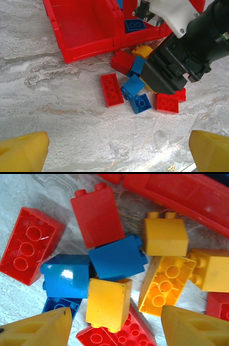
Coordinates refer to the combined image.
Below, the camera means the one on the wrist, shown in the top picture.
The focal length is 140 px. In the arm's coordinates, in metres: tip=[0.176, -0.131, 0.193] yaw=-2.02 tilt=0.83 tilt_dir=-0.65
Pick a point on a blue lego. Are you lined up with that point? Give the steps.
Blue lego: pixel (134, 24)
Spot straight below the gripper: (97, 139)
Gap right in the picture ≈ 0.073 m
Gap up in the picture ≈ 0.257 m
Picture right, in the arm's axes = (cos(yaw), sin(yaw)) = (cos(-2.02), sin(-2.02)) = (-0.434, -0.901)
Picture up, in the arm's axes = (-sin(yaw), cos(yaw)) = (0.901, -0.434)
Move = gap right * picture right + gap up * picture up = 0.073 * (-0.434, -0.901) + 0.257 * (0.901, -0.434) = (0.200, -0.177) m
Target = tip + move = (0.176, -0.131) + (0.200, -0.177) = (0.376, -0.308) m
Length of the move = sqrt(0.200^2 + (-0.177)^2) = 0.267 m
Lined up (within 0.02 m)? 0.267 >= 0.02, so no
